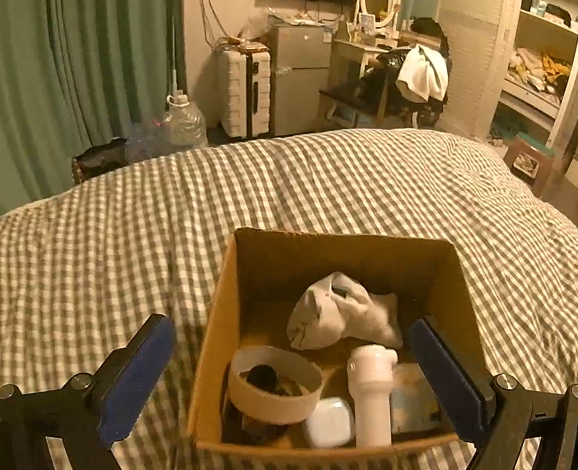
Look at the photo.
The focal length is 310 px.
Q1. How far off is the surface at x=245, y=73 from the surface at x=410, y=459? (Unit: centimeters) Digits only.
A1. 189.8

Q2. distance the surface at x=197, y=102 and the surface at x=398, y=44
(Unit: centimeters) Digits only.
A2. 171.8

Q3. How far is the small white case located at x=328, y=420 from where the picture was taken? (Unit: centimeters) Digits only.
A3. 23.6

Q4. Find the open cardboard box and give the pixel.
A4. x=230, y=290

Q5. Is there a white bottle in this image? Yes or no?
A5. Yes.

